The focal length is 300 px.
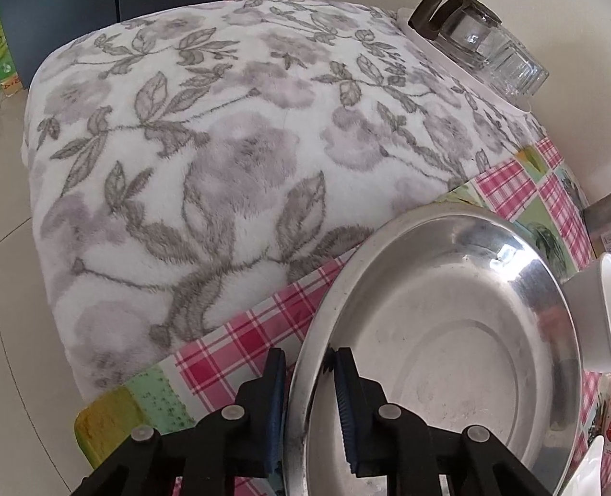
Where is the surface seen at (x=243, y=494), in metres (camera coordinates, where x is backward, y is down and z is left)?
(-0.093, 0.106, 0.028)

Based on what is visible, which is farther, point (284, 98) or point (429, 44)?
point (429, 44)

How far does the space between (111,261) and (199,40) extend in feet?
0.71

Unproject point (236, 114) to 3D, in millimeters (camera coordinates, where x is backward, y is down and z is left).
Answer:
(-177, -89, 45)

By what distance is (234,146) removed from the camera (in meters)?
0.17

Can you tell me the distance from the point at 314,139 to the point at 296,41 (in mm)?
146

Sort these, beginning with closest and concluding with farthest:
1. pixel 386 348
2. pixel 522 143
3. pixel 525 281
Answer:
pixel 386 348 < pixel 525 281 < pixel 522 143

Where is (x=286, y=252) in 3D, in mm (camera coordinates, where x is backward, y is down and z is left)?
(-147, 2, 10)

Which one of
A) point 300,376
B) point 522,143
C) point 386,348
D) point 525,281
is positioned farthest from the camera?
point 522,143

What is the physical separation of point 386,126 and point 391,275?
13.2 centimetres

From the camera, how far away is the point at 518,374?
153mm

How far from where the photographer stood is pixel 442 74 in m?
0.31

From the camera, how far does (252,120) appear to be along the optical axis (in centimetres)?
17.8

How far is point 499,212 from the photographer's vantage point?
8.43 inches

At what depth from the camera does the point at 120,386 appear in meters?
0.10

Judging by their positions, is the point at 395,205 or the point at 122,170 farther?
the point at 395,205

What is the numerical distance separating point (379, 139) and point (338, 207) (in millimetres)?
76

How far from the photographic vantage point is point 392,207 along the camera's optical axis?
178 millimetres

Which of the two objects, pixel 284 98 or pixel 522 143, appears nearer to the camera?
pixel 284 98

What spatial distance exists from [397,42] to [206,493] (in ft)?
1.46

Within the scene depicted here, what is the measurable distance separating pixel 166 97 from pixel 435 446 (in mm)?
235

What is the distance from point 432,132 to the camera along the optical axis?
0.23 m

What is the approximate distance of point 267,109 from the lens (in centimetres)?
18.6
